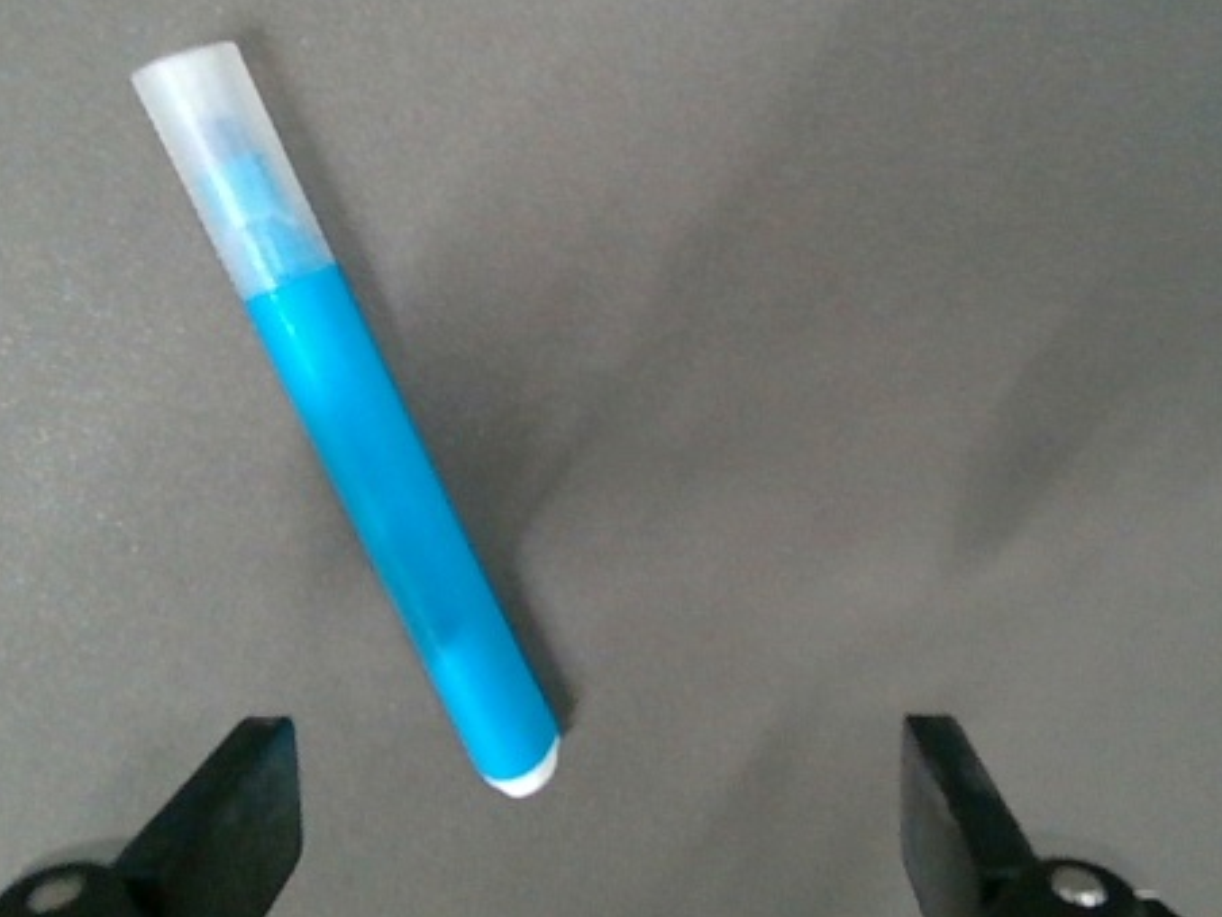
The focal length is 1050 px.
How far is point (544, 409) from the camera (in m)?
0.179
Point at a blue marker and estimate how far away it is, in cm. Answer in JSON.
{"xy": [198, 96], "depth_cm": 15.4}
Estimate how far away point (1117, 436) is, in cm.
19.8
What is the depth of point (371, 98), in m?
0.162
